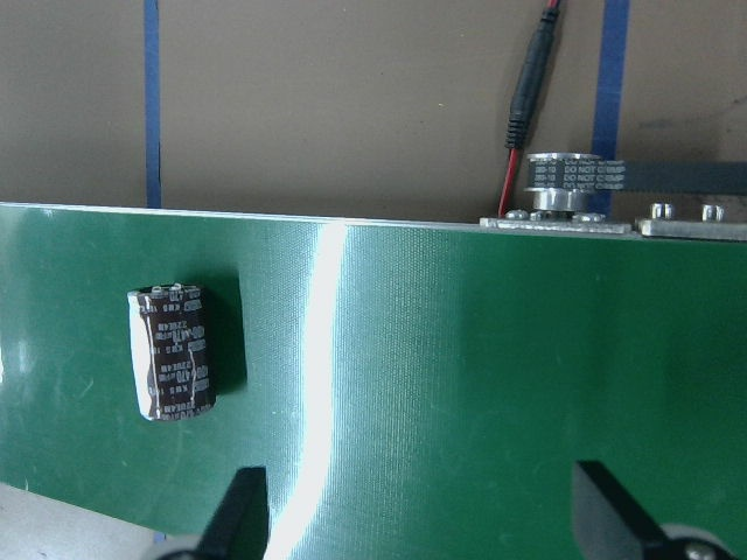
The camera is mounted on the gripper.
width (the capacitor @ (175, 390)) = 1.1 inches
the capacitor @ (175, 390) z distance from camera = 8.6 inches
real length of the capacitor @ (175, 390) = 2.2 inches
